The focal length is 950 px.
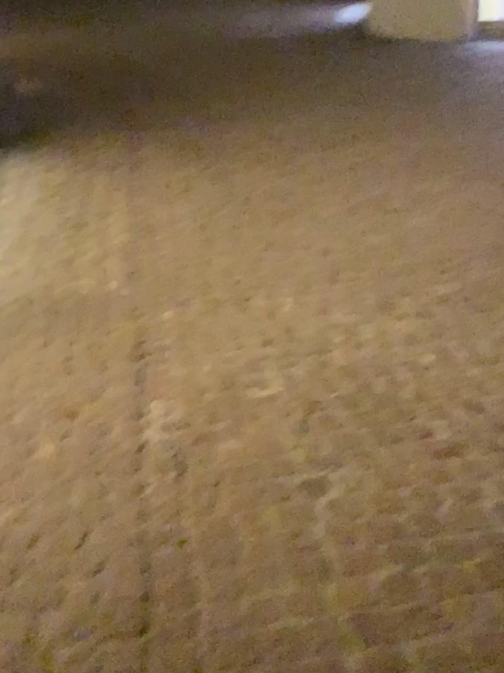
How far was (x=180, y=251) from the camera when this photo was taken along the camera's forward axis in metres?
4.02

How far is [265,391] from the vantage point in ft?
9.46

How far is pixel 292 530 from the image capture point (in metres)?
2.24

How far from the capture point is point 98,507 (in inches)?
92.0

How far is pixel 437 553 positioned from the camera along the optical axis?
2.13 metres

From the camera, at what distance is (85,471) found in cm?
249

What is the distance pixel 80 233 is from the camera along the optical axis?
4223mm

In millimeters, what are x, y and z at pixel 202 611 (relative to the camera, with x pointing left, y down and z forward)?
(102, 569, 2000)

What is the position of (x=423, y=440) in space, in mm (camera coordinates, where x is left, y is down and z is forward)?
(-463, 280, 2582)

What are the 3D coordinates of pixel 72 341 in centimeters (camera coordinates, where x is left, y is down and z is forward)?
(61, 2, 322)

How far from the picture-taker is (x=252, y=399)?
9.30 ft

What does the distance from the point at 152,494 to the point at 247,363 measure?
0.76m

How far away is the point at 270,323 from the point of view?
3.33 meters
